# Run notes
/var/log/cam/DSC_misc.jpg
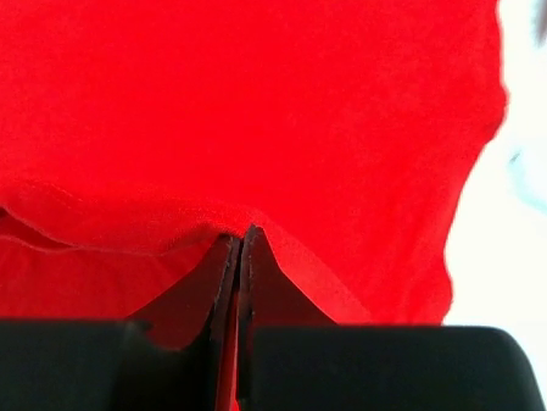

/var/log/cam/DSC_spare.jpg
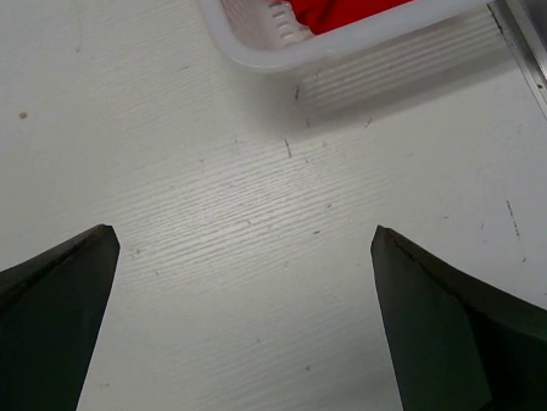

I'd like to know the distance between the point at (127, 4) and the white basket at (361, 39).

234 mm

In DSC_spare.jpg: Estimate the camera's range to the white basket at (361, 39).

271 mm

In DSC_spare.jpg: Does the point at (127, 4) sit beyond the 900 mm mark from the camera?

no

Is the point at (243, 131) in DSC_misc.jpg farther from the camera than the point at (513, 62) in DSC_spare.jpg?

no

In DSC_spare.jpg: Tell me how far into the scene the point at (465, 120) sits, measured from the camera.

362 mm

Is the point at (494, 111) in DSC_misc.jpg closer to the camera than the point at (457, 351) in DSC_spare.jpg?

no

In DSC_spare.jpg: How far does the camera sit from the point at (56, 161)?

389 mm

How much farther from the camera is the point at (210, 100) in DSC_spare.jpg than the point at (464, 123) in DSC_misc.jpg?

66 mm

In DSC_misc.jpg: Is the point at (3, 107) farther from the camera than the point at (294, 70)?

no

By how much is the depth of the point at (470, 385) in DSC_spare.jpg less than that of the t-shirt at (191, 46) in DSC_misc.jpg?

158 mm

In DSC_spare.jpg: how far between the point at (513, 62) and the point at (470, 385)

348 mm

